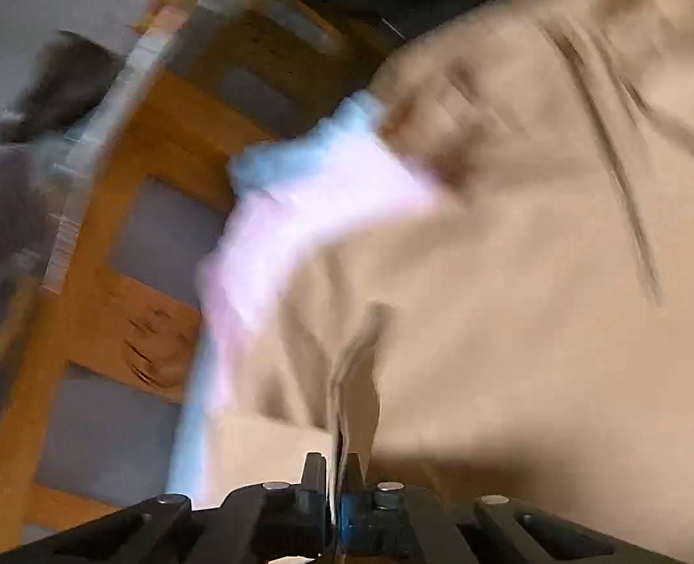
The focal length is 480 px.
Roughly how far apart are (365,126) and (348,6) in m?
0.371

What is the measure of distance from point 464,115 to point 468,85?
0.028 metres

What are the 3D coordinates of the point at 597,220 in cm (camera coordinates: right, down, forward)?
(15.2, -4.2, 26.4)

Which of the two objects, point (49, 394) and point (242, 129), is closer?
point (49, 394)

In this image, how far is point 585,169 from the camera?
0.866 ft

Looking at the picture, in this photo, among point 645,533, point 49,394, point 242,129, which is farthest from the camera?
point 242,129

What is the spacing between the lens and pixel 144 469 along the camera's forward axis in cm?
51.1

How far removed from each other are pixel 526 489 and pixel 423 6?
66.7cm

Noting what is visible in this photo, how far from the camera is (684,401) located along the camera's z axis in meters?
0.187

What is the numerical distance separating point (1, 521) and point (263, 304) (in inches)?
15.02

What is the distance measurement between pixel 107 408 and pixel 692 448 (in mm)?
560

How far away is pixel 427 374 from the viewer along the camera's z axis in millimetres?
301

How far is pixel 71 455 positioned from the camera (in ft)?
1.495

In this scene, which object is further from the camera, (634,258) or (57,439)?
(57,439)

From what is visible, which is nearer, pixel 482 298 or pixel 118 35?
pixel 482 298

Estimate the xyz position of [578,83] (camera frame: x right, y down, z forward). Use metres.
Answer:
(0.136, -0.122, 0.244)

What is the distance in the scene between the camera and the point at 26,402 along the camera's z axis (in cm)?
42.7

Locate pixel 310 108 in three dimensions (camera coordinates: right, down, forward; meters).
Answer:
(-0.060, -0.300, 0.789)

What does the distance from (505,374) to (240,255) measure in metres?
0.341

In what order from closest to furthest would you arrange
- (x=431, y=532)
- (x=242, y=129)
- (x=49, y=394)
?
(x=431, y=532) < (x=49, y=394) < (x=242, y=129)

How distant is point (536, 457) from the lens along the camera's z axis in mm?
230

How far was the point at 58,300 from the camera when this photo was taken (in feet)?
1.552

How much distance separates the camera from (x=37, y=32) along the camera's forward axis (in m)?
2.276
